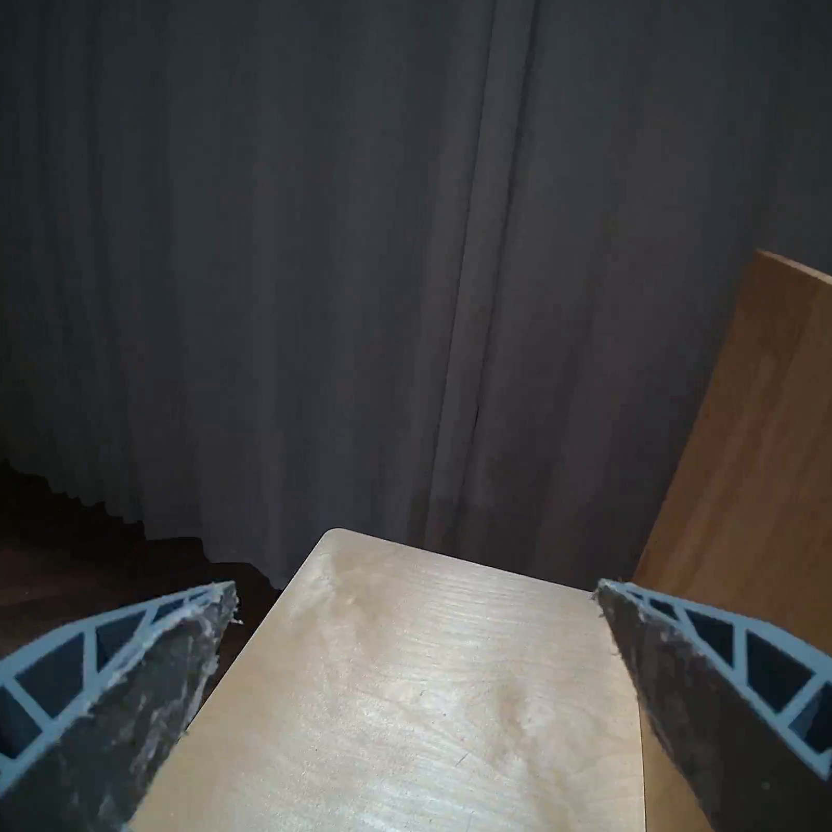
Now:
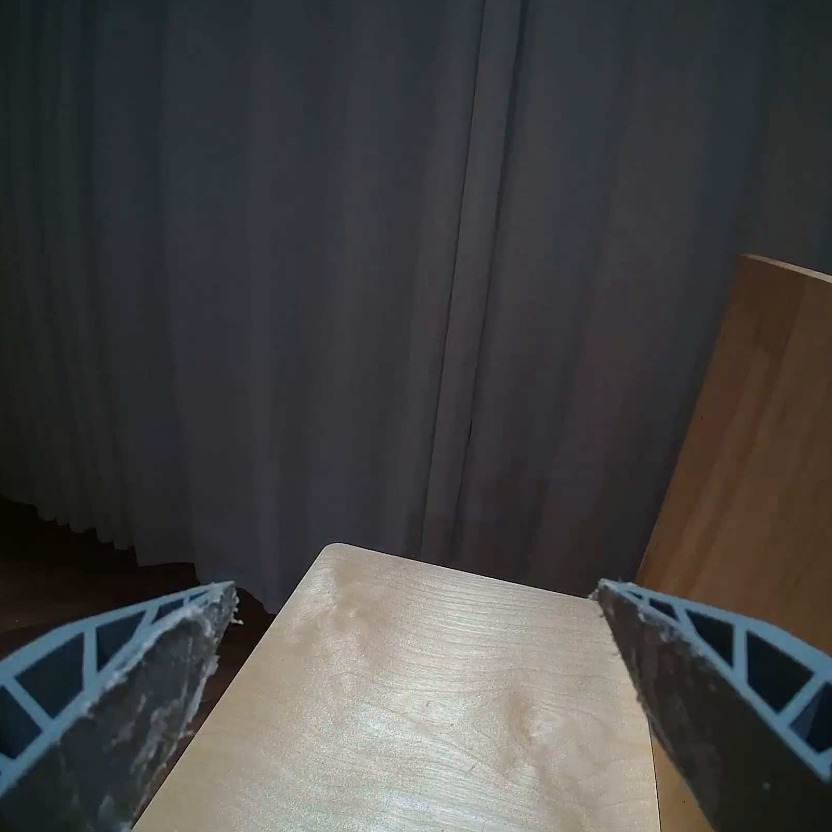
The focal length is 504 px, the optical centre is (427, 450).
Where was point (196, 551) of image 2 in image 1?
[204, 527]
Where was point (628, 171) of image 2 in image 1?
[644, 155]
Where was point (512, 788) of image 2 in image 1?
[501, 779]
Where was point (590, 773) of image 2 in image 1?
[579, 768]
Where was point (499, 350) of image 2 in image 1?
[508, 335]
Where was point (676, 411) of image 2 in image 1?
[685, 401]
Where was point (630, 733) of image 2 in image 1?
[621, 729]
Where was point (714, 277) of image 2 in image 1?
[729, 265]
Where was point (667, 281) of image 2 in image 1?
[681, 268]
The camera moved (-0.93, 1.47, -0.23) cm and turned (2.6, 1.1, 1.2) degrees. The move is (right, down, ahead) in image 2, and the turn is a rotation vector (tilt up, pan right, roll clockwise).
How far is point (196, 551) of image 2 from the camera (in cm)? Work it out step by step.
Match in image 1: (204, 527)
Lens distortion: small
Without the rotation = (204, 527) rotated by (-2.6, -1.1, -1.2) degrees = (192, 556)
Shift in y = 556 - 551 = 5 px, too small to triangulate
Depth ≈ 147.1 cm
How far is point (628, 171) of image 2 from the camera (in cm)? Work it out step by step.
Match in image 1: (644, 155)
Lens distortion: too large to triangulate
Depth ≈ 86.4 cm
